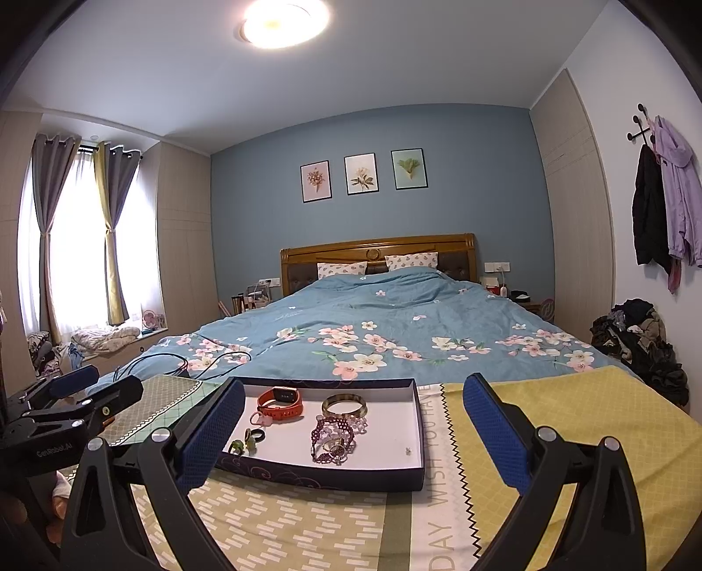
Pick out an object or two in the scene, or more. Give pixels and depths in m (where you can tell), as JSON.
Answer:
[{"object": "gold bangle", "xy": [344, 406]}, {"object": "yellow cloth", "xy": [571, 421], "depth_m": 0.226}, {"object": "shallow dark-blue tray", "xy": [320, 476], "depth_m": 0.208}, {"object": "orange watch", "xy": [281, 402]}, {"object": "purple bead bracelet", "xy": [333, 437]}]

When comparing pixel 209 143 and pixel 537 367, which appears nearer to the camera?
pixel 537 367

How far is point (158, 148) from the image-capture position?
185.8cm

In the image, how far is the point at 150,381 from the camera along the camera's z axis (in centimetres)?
44.9

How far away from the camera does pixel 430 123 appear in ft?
6.852

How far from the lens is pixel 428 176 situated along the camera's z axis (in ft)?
7.203

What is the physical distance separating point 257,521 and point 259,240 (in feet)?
9.103

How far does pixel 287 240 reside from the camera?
258.7 cm

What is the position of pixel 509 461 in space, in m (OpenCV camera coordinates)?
(0.049, 0.050, 0.064)

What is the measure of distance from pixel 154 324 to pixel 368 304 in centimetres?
211.6

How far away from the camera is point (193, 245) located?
2.496 meters

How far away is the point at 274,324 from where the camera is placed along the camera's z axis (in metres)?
1.189

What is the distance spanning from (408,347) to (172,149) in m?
2.959

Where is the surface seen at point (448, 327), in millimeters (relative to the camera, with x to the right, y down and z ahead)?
(389, 92, 1047)

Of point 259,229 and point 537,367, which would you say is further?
point 259,229

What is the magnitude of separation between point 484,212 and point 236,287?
2.660 meters

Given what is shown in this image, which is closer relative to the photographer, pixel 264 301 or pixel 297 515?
pixel 297 515

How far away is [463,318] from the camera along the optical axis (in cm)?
113.0
